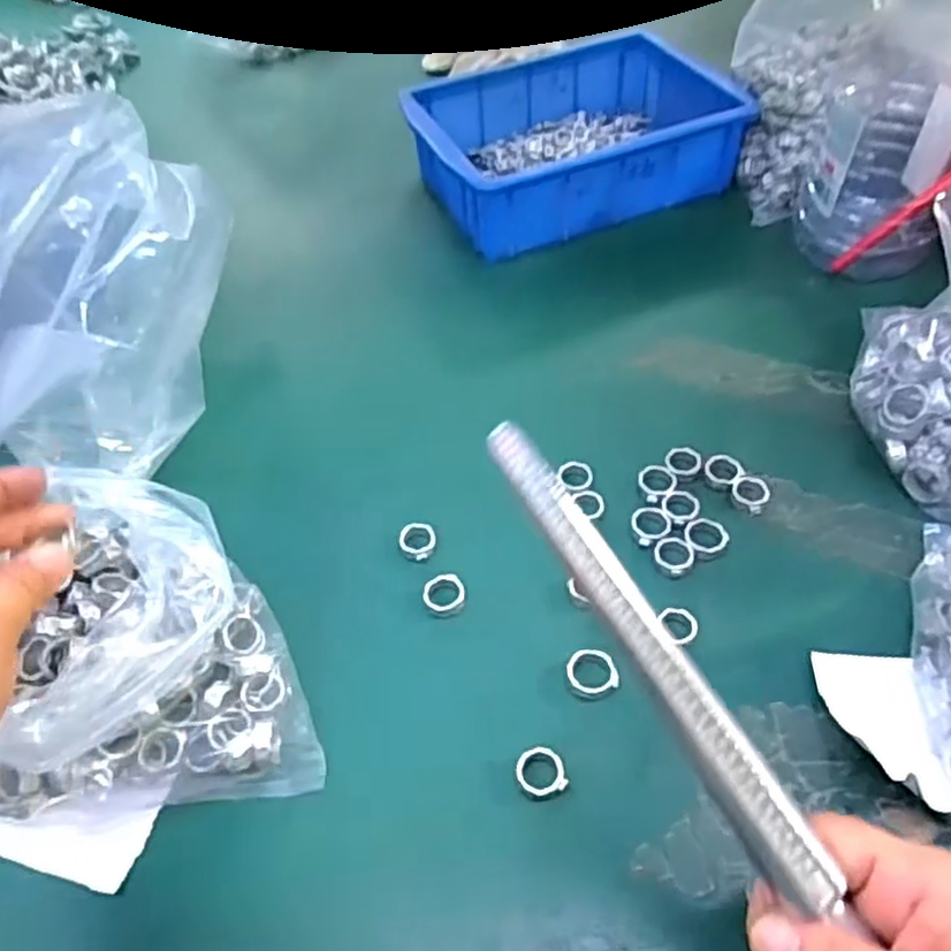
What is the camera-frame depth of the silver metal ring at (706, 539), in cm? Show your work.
Edge pixels: (684, 536), (729, 536)
Physical span parallel to the image plane ≈ 2.5 cm
Span in the image = 729 − 684 = 45 px
Focal length ≈ 780 px
Depth = focal length × physical span ÷ span in the image = 780 × 2.5 ÷ 45 = 43.3 cm
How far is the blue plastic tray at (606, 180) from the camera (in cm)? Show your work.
Edge pixels: (424, 184), (746, 91)
Physical span parallel to the image plane ≈ 27.9 cm
Span in the image = √((746 − 424)² + (184 − 91)²) = 335 px
Depth = focal length × physical span ÷ span in the image = 780 × 27.9 ÷ 335 = 65.0 cm
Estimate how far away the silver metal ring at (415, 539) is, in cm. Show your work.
Edge pixels: (397, 542), (437, 542)
Physical span parallel to the image plane ≈ 2.2 cm
Span in the image = 437 − 397 = 40 px
Depth = focal length × physical span ÷ span in the image = 780 × 2.2 ÷ 40 = 42.9 cm
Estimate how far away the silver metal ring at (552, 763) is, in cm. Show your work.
Edge pixels: (514, 774), (567, 774)
Physical span parallel to the image plane ≈ 2.4 cm
Span in the image = 567 − 514 = 53 px
Depth = focal length × physical span ÷ span in the image = 780 × 2.4 ÷ 53 = 35.3 cm
